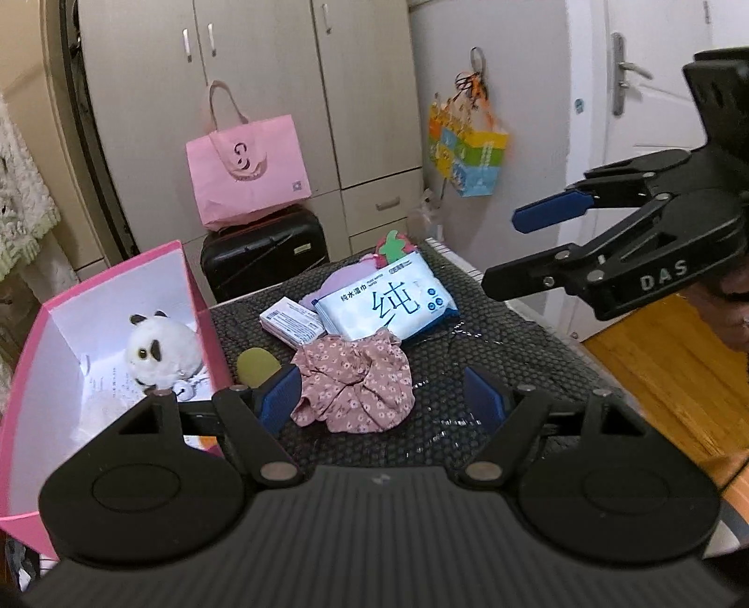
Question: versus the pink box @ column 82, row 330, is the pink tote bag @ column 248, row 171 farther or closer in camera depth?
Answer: Farther

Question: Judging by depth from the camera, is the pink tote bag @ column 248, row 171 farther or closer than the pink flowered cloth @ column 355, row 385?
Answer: Farther

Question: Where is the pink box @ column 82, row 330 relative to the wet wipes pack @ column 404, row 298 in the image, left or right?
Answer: Left

